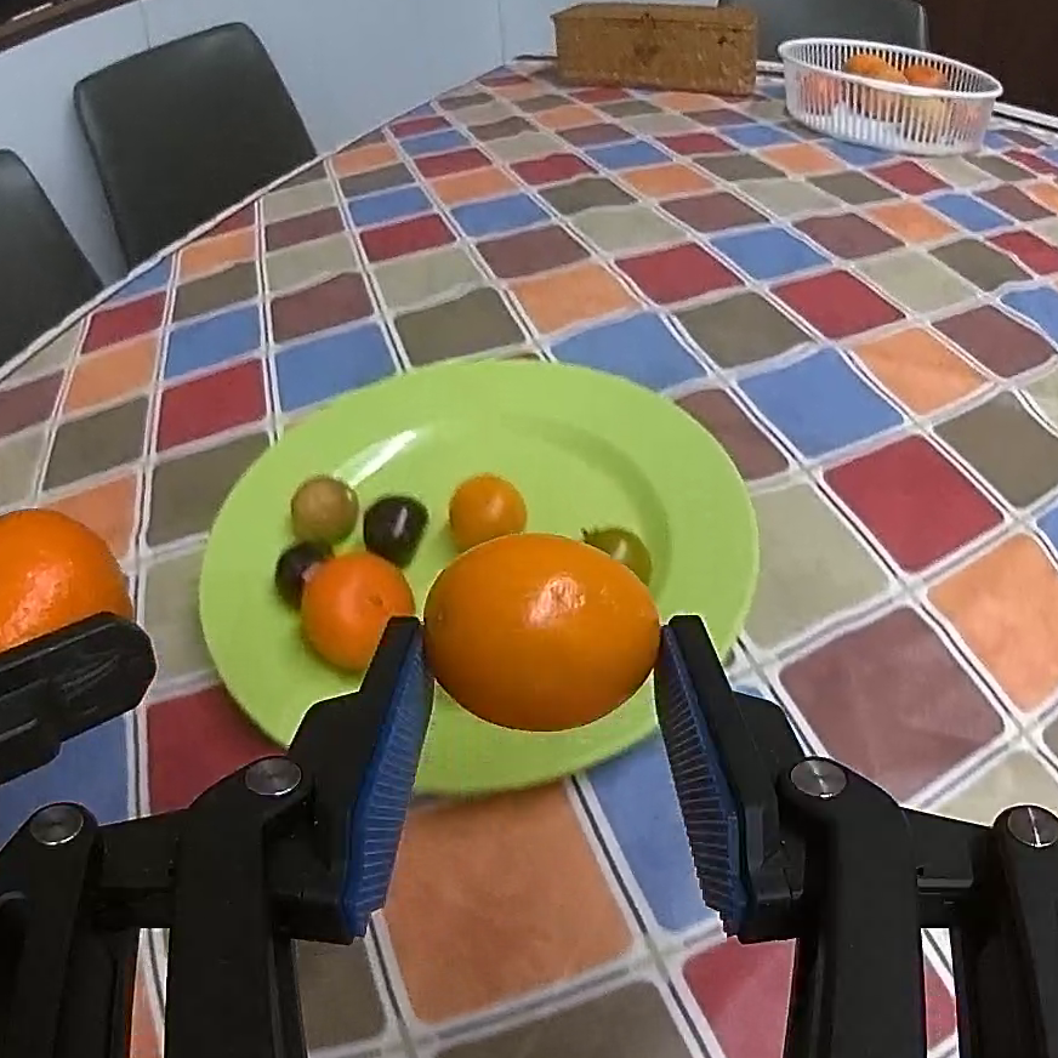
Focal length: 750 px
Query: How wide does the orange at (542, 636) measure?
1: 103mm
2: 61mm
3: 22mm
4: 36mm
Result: 4
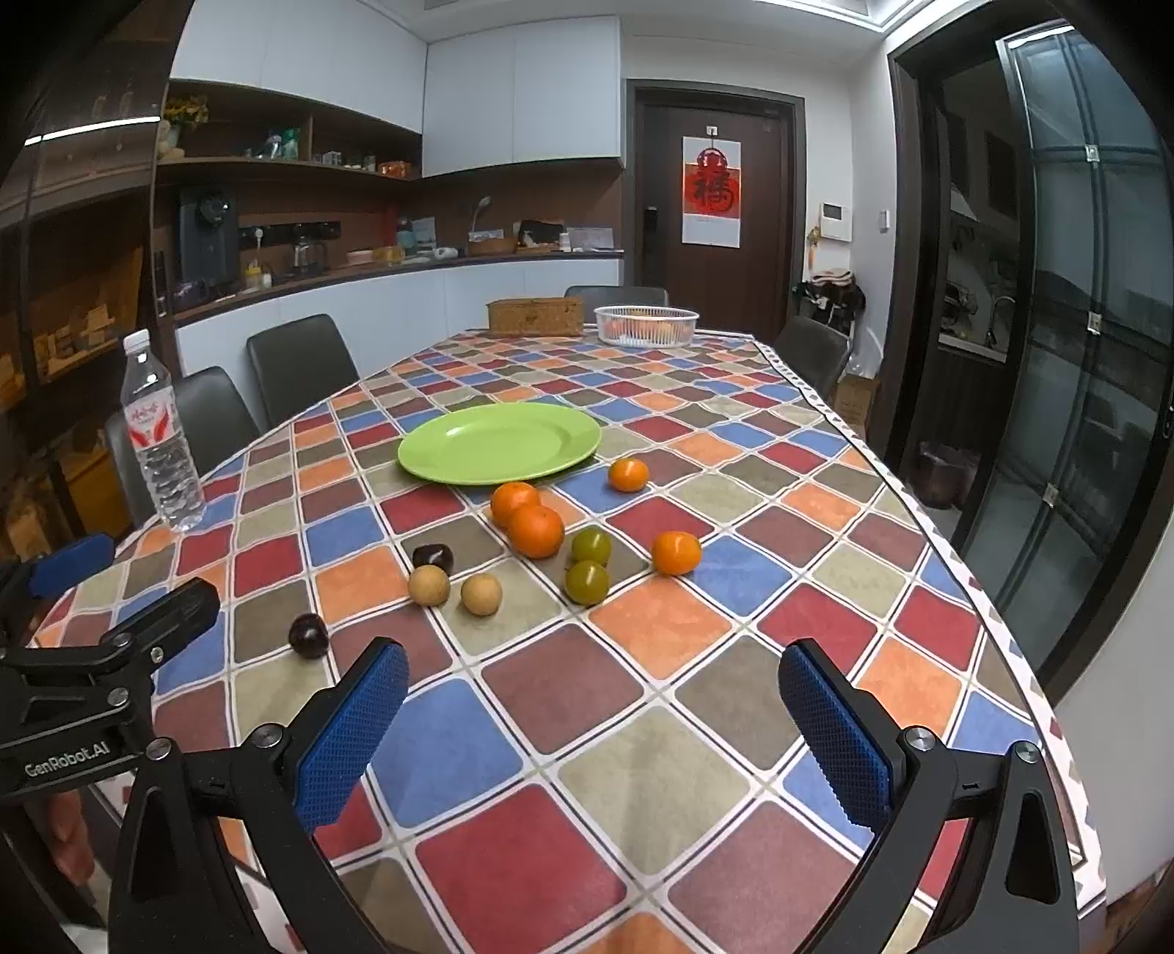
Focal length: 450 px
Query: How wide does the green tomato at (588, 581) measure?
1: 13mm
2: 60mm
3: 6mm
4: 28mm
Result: 4
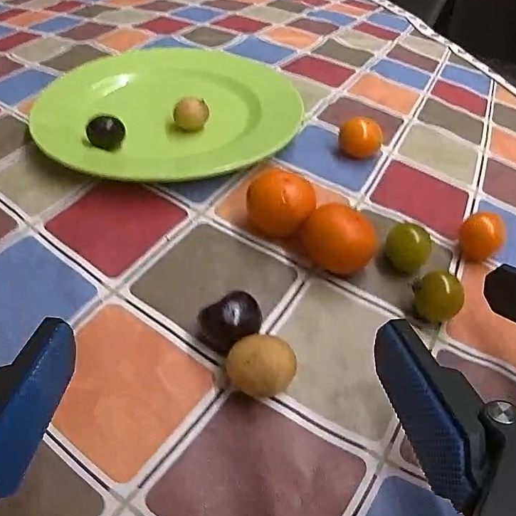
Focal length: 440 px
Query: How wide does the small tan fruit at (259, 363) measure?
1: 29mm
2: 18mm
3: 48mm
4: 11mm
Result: 1
